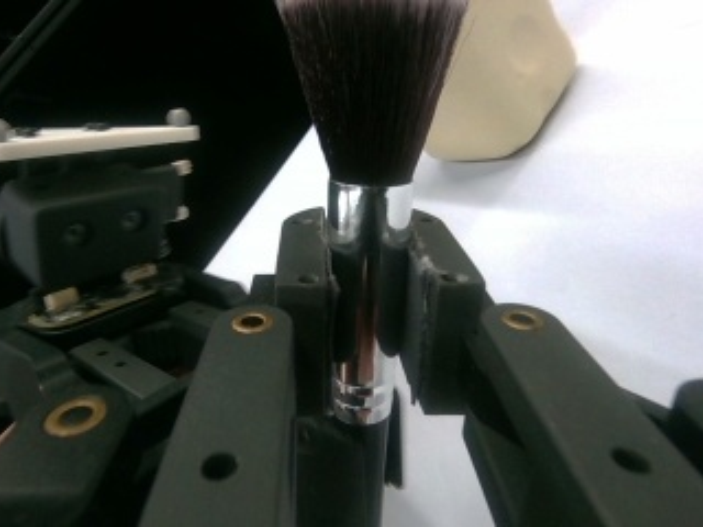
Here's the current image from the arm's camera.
### Guess how far point (82, 402) is from the lens. (in centimetres)
6.0 centimetres, roughly.

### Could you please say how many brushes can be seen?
There is one brush in view.

### depth check: the shiny metal ferrule at (361, 308) vs point (521, 455), which is farther
The shiny metal ferrule at (361, 308) is the more distant one.

### closest to cam between point (27, 262) and point (554, 36)?
Looks like point (27, 262).

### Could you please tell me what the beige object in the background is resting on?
On a white surface

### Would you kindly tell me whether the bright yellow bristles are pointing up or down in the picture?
The bristles are dark brown, pointing up.

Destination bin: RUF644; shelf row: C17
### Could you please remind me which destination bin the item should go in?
Bin RUF644

